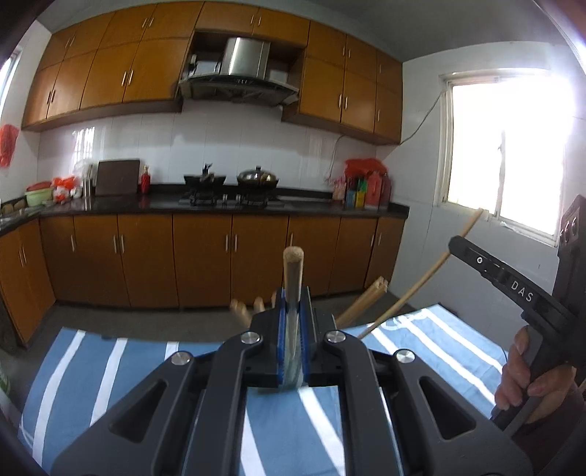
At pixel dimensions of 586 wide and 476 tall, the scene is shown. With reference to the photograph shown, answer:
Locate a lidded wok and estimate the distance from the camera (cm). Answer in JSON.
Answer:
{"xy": [257, 178], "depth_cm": 156.9}

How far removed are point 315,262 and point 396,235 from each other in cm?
87.3

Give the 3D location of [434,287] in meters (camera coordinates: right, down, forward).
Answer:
(1.240, 0.418, 1.645)

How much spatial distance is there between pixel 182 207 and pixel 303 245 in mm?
876

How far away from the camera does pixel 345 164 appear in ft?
7.261

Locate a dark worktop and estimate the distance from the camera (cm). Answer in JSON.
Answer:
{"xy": [110, 205], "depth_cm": 113.2}

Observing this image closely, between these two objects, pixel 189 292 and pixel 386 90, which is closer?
pixel 189 292

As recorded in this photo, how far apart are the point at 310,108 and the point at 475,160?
147.3 centimetres

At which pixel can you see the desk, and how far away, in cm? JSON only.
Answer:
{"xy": [432, 341], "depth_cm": 52.6}

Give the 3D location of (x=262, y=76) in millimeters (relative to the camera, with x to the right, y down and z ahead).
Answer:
(-232, -1248, 1387)

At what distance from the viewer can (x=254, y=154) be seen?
6.117ft

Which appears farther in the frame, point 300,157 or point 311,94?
point 300,157

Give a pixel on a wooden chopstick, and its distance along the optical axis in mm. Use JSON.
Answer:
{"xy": [293, 267], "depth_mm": 95}

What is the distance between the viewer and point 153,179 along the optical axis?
159.5 centimetres

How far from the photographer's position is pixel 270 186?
1646mm

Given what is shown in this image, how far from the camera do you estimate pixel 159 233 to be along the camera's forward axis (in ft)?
4.043

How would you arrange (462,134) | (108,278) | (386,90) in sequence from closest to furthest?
(108,278) < (462,134) < (386,90)

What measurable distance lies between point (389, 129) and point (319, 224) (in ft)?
4.056

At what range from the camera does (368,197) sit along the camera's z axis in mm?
2031

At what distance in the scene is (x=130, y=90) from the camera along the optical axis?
1.003 m

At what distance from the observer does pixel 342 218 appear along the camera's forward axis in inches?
66.69

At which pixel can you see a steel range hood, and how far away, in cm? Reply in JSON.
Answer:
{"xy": [242, 70], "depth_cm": 131.0}
